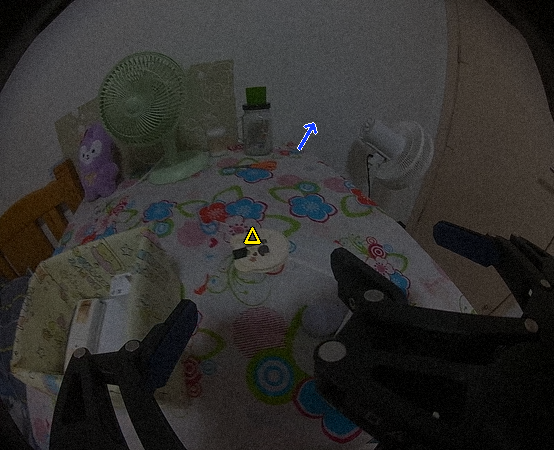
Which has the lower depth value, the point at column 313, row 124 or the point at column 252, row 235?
point at column 252, row 235
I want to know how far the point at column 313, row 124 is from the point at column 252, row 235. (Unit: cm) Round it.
56
